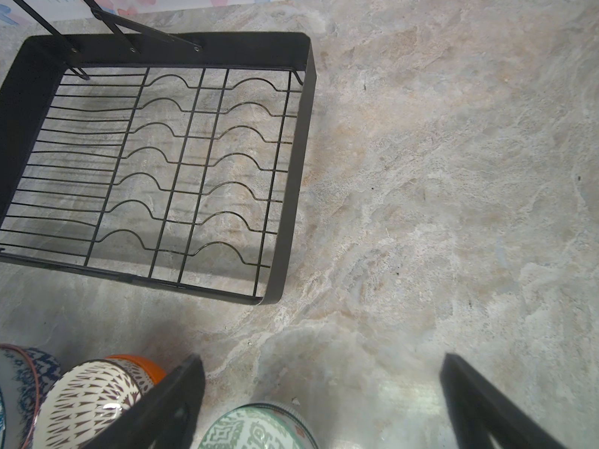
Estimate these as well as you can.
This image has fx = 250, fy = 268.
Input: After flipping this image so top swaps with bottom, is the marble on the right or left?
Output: Right.
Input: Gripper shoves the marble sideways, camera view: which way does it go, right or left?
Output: Right.
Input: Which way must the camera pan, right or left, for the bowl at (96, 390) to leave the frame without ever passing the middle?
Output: Right.
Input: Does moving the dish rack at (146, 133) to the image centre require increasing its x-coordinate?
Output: Yes.
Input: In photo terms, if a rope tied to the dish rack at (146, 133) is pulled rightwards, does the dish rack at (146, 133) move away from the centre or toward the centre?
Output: Toward the centre.
